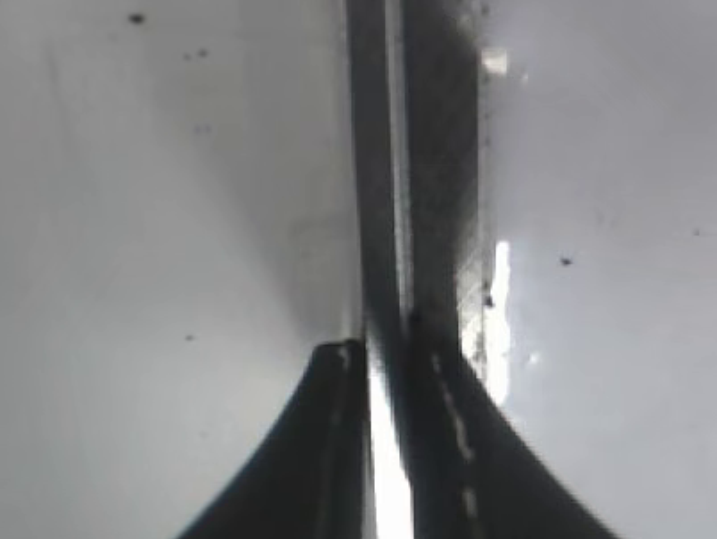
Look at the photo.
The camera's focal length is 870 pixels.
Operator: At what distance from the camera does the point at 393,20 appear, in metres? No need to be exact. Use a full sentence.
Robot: The point at 393,20 is at a depth of 0.11 m.
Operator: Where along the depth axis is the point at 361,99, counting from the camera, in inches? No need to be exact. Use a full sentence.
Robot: Along the camera's viewing axis, the point at 361,99 is 5 in out.
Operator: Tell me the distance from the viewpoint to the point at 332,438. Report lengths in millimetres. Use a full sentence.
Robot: Measured from the camera, the point at 332,438 is 96 mm away.
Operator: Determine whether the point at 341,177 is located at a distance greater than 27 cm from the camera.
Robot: no
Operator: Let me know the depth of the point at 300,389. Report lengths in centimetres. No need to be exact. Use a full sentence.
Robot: The point at 300,389 appears at a camera distance of 11 cm.
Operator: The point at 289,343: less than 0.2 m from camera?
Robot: yes
